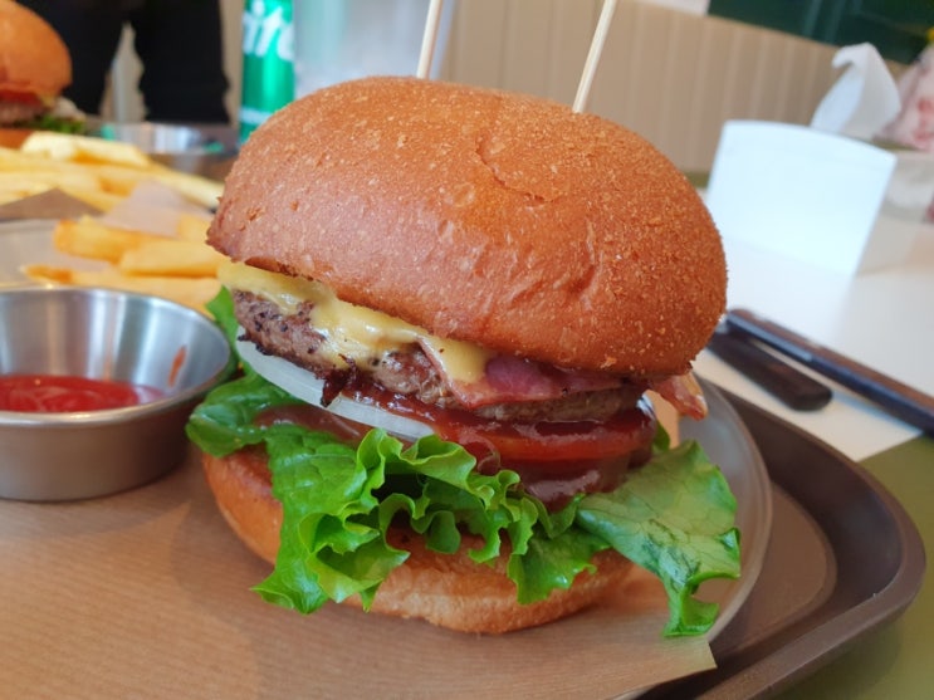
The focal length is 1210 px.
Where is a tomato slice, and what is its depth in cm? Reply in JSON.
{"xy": [558, 436], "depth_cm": 26.7}
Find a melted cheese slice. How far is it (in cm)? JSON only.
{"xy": [356, 323], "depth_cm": 25.9}
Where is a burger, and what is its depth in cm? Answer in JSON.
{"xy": [463, 361], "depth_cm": 25.3}
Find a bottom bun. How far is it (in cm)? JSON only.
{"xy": [421, 569], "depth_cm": 25.9}
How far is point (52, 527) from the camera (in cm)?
28.3
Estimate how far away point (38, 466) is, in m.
0.28
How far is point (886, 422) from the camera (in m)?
0.38
